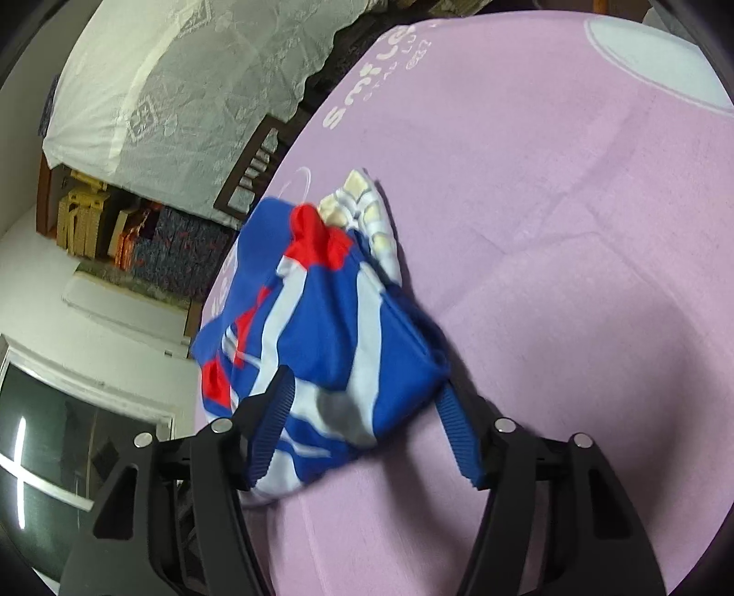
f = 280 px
**Question:** Can you tell if the point at (316, 427) is closer to the camera than the point at (542, 333)?
**Answer:** nope

**Question:** I'd like to know which is nearer the camera: the point at (503, 327) or the point at (302, 301). Answer in a sentence.
**Answer:** I'd say the point at (503, 327).

**Question:** From the point at (503, 327), how far is the point at (316, 427) in cm? Answer in a sentence.
**Answer:** It comes to 10.2 cm.

**Question:** How much distance lies between the point at (580, 315) and the point at (302, 301), point to point in cm? Tell me briefly.
**Answer:** Approximately 14.2 cm.

